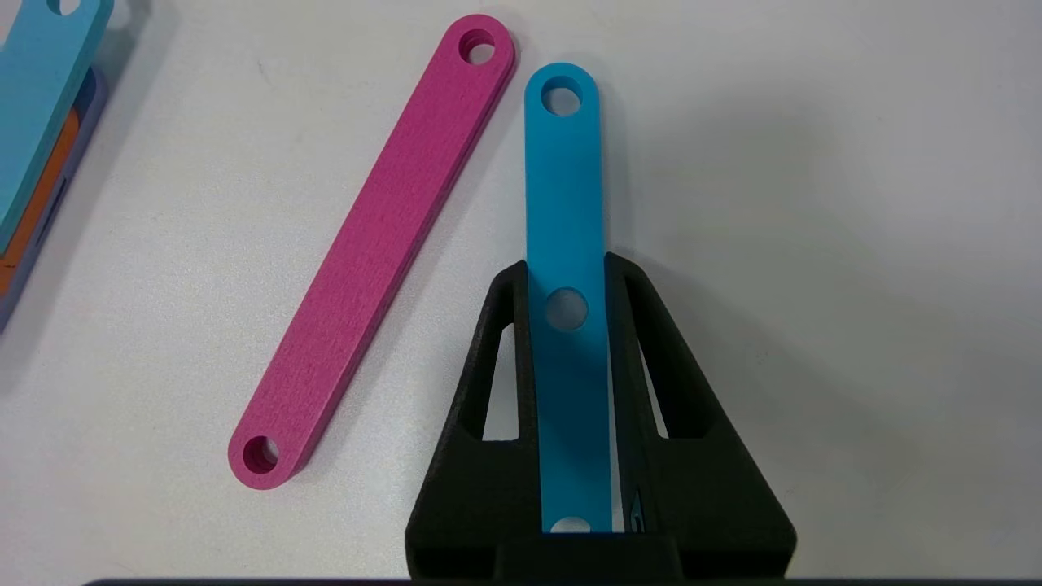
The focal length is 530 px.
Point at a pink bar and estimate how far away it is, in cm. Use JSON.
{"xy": [457, 92], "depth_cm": 13.0}
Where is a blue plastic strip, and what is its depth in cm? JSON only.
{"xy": [562, 137], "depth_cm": 12.5}
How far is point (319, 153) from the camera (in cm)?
13.8
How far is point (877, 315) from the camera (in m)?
0.126
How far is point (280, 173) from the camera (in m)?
0.139
